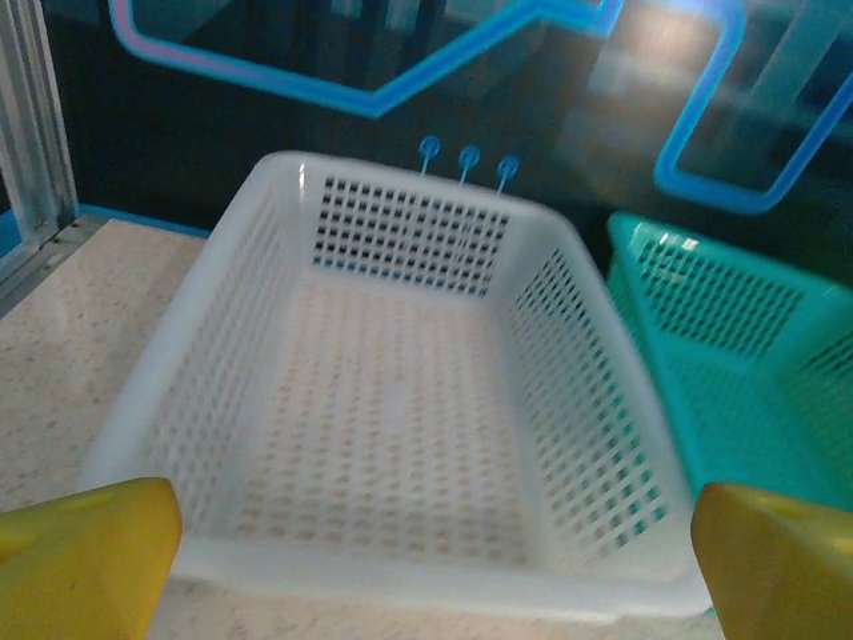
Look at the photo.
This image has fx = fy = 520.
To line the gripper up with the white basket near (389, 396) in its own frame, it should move 3.2cm left and 14.9cm down.
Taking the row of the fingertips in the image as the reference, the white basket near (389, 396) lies above it.
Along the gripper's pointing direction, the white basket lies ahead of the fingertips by 24.3cm.
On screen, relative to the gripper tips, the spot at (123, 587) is lower.
